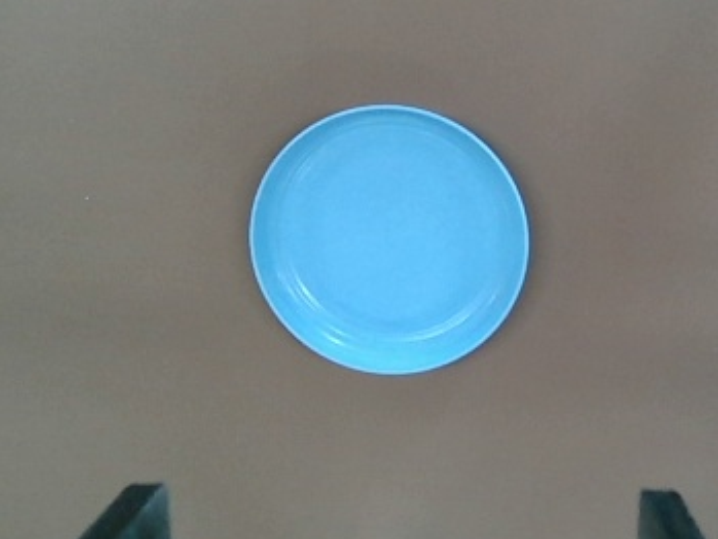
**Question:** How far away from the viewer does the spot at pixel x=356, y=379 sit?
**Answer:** roughly 62.8 cm

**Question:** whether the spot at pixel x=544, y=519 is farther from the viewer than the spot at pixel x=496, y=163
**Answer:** yep

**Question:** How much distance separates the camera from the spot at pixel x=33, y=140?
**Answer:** roughly 61.3 cm

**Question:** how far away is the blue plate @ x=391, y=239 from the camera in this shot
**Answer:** roughly 58.6 cm

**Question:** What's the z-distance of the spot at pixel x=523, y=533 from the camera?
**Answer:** roughly 64.5 cm

